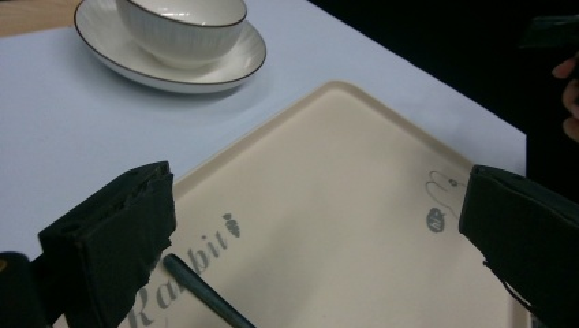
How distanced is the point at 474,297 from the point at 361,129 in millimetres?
192

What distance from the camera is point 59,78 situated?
25.4 cm

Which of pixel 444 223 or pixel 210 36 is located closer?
pixel 210 36

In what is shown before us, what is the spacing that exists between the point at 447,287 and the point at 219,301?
0.587 feet

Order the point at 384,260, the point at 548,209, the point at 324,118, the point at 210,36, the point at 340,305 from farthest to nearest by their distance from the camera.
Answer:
the point at 324,118 > the point at 210,36 > the point at 384,260 > the point at 340,305 > the point at 548,209

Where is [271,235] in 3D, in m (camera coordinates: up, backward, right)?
(-0.052, -0.216, -0.013)

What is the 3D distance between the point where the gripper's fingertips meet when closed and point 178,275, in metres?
0.116

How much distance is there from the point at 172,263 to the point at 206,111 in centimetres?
15.2

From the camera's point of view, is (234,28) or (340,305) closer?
(340,305)

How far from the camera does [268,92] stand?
337 millimetres

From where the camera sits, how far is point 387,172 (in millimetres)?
304

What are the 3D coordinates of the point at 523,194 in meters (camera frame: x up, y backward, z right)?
(-0.007, -0.068, 0.054)

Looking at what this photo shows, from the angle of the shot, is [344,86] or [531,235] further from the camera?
[344,86]

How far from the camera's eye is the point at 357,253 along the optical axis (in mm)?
230

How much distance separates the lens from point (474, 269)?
256 mm

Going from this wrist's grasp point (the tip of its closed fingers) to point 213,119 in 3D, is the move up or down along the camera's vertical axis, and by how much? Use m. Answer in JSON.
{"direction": "up", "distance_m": 0.050}

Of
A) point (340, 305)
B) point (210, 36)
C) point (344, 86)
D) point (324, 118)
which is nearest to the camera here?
point (340, 305)

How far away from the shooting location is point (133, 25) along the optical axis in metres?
0.245

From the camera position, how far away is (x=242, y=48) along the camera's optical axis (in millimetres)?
344

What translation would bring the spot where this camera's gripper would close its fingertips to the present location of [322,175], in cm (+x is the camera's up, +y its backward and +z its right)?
(-0.3, -16.0, 2.1)

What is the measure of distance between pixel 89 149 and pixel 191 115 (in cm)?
8.8

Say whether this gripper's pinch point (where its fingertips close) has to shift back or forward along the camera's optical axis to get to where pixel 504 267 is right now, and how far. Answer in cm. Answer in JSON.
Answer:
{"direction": "back", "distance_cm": 4.0}

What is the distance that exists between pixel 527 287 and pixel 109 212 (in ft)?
0.309

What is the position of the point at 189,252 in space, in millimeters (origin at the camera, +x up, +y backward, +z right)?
(-56, -190, -64)

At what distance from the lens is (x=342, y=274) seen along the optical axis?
21.4 centimetres

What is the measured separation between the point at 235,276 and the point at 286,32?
0.381 metres

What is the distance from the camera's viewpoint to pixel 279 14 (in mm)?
488
